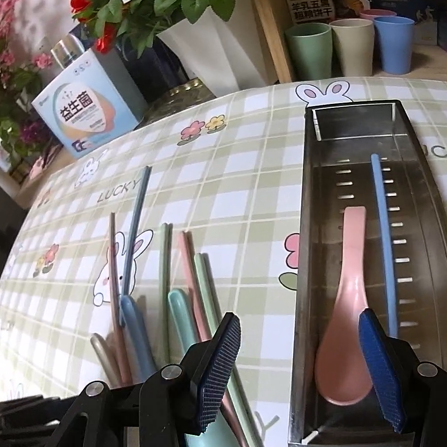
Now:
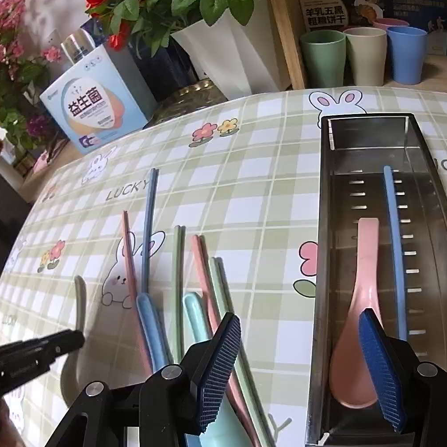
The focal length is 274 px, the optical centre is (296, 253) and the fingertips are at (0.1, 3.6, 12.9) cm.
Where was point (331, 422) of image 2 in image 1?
[319, 420]
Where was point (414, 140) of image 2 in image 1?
[401, 127]
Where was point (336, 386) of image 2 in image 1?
[322, 382]
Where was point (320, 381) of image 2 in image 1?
[302, 377]
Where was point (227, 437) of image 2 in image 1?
[213, 435]
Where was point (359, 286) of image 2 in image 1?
[345, 277]
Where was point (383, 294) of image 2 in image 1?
[373, 288]
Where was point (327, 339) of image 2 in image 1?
[311, 334]
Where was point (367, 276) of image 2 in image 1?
[353, 266]
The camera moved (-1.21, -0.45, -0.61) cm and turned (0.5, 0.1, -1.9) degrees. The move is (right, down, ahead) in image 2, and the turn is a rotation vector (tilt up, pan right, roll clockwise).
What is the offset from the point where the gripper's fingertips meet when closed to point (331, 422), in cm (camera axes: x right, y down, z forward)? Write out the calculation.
In image 1: (319, 420)
Lens distortion: too large to triangulate
Estimated depth ≈ 15.3 cm
Right of the camera ≈ 2.3 cm
Down from the camera ≈ 11.0 cm
Offset = (right, down, depth) - fingertips = (2.3, 11.0, 15.3) - (0.1, 3.6, 12.9) = (2.2, 7.4, 2.4) cm
Would closing now pinch that exact spot? no
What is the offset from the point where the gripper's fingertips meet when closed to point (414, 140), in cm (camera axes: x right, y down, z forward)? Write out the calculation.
In image 1: (401, 127)
Lens distortion: too large to triangulate
Estimated depth ≈ 23.0 cm
Right of the camera ≈ 11.3 cm
Down from the camera ≈ -10.9 cm
Offset = (right, down, depth) - fingertips = (11.3, -10.9, 23.0) - (0.1, 3.6, 12.9) = (11.2, -14.5, 10.1) cm
Would closing now pinch that exact spot? no
